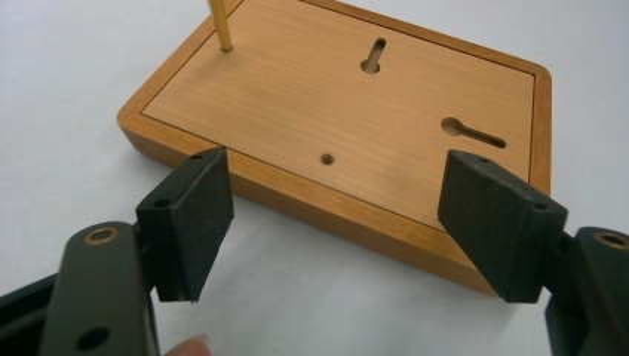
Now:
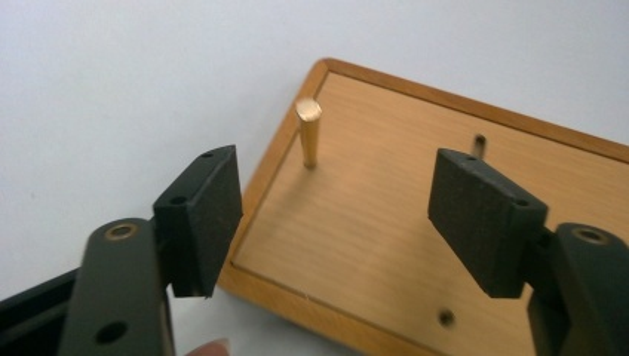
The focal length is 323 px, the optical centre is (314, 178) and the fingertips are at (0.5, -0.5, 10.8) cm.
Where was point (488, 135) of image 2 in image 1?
[388, 39]
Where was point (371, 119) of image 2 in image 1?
[287, 21]
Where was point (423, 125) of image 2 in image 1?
[332, 28]
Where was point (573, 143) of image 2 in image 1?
[460, 48]
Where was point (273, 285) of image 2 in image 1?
[175, 129]
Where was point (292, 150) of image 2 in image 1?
[212, 38]
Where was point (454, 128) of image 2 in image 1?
[359, 32]
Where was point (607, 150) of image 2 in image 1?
[486, 55]
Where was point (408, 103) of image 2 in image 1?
[321, 12]
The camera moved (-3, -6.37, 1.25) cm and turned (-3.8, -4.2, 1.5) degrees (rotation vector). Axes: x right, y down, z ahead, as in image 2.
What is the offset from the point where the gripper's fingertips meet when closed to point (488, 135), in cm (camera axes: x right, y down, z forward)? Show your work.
In image 1: (388, 39)
Lens distortion: small
Corrected for the turn = (388, 39) rotated by (3.8, 4.2, -1.5) degrees = (412, 7)
Shift in y = 7 − 135 = -128 px
Pixels from centre = 7 − 178 = -171 px
Depth = (focal length × move down − pixels from centre × move ahead) / shift = (323 × (-6.37) − (-171) × 1.25) / (-128) = (-2057.51 − (-213.75)) / (-128) = -1843.76 / (-128) = 14.4 cm
Right of the camera = (x − centre x) × depth / focal length = (488 − 314) × 14.4 / 323 = 7.8 cm
Down from the camera = (y − centre y) × depth / focal length = (135 − 178) × 14.4 / 323 = -1.9 cm
From the fingertips = (right, down, depth) − fingertips = (7.8, -1.9, 14.4) − (0.5, -0.5, 10.8) = (7.3, -1.4, 3.6) cm
Would closing now pinch that exact spot? no
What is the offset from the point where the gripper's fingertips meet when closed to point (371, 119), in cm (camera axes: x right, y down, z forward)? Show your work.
In image 1: (287, 21)
Lens distortion: small
Corrected for the turn = (287, 21) rotated by (3.8, 4.2, -1.5) degrees = (306, -5)
Shift in y = -5 − 119 = -124 px
Pixels from centre = -5 − 178 = -183 px
Depth = (focal length × move down − pixels from centre × move ahead) / shift = (323 × (-6.37) − (-183) × 1.25) / (-124) = (-2057.51 − (-228.75)) / (-124) = -1828.76 / (-124) = 14.7 cm
Right of the camera = (x − centre x) × depth / focal length = (371 − 314) × 14.7 / 323 = 2.6 cm
Down from the camera = (y − centre y) × depth / focal length = (119 − 178) × 14.7 / 323 = -2.7 cm
From the fingertips = (right, down, depth) − fingertips = (2.6, -2.7, 14.7) − (0.5, -0.5, 10.8) = (2.1, -2.2, 3.9) cm
Would closing now pinch that exact spot? no
